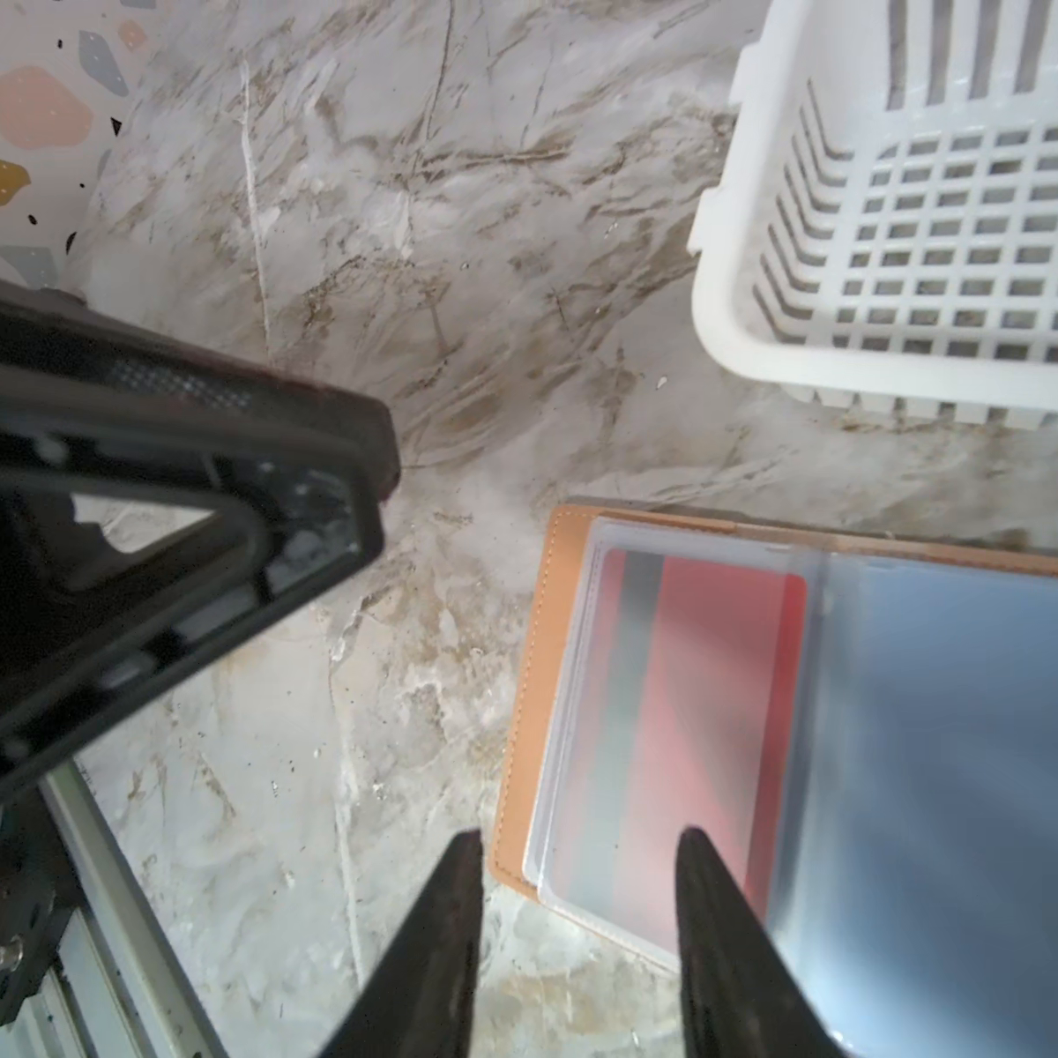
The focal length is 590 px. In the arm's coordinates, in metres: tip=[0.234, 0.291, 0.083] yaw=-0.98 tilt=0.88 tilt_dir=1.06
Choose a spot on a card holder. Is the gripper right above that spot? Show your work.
Card holder: at (523, 696)
Spot straight below the gripper: (693, 817)
Error right in the image ≈ -0.053 m
Error up in the image ≈ 0.026 m
Image right, in the arm's axes = (cos(yaw), sin(yaw)) = (cos(-0.98), sin(-0.98)) = (0.557, -0.830)
Image up, in the arm's axes = (-sin(yaw), cos(yaw)) = (0.830, 0.557)
Move = error right × image right + error up × image up = -0.053 × (0.557, -0.830) + 0.026 × (0.830, 0.557) = (-0.008, 0.058) m
Goal = tip + move = (0.234, 0.291) + (-0.008, 0.058) = (0.226, 0.349) m
Distance to move = √((-0.008)² + 0.058²) = 0.059 m
Lined up (within 0.02 m)? 0.059 ≥ 0.02, so no
